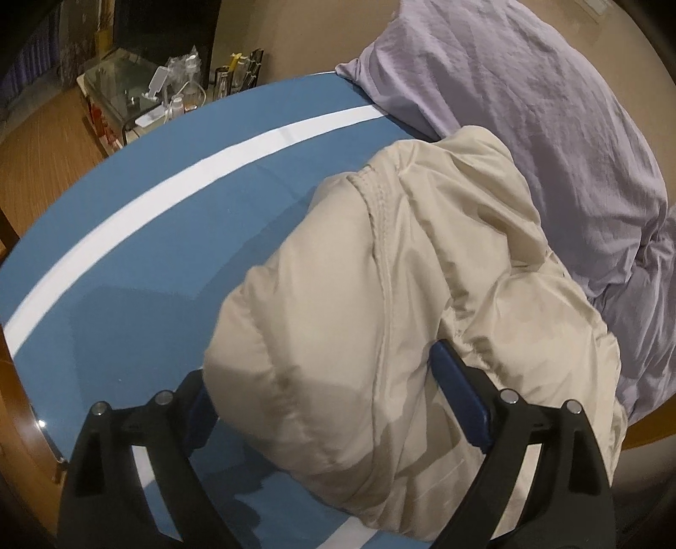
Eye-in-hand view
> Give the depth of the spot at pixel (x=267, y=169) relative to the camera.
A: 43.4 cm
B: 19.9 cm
B
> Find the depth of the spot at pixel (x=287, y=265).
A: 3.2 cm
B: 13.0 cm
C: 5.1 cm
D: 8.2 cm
D
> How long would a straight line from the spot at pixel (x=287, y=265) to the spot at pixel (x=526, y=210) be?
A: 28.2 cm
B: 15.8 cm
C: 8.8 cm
B
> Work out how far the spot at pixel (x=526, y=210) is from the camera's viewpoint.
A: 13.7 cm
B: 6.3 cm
A
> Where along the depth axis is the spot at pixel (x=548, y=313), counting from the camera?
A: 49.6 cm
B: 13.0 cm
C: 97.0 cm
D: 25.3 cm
B
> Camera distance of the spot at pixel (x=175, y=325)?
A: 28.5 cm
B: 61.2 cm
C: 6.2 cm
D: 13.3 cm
D
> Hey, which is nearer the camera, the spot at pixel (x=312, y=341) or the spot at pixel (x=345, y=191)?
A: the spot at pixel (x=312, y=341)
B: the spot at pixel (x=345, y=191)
A
